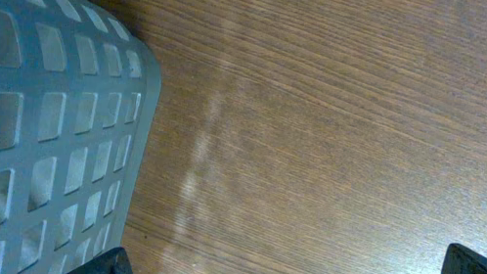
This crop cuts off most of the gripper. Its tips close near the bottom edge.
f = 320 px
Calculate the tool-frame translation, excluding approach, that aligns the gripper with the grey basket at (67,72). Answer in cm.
Left by 10.6 cm, up by 3.9 cm.
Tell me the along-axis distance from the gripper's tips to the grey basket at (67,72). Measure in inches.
3.3 in.
